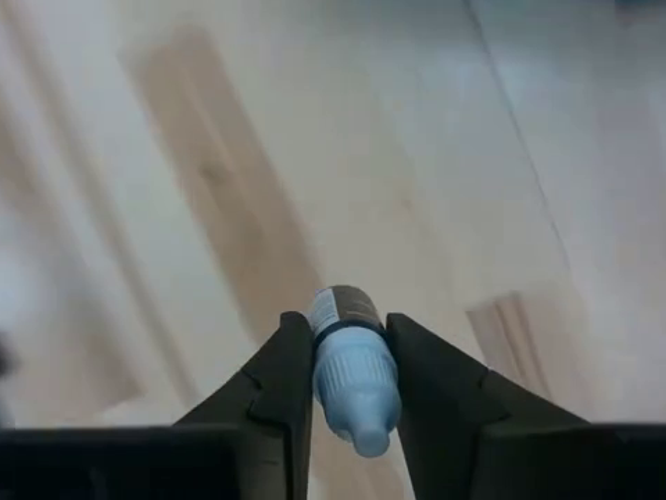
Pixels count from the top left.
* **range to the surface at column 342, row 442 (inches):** 8.1
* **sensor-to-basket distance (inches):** basket not visible
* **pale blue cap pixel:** column 351, row 368
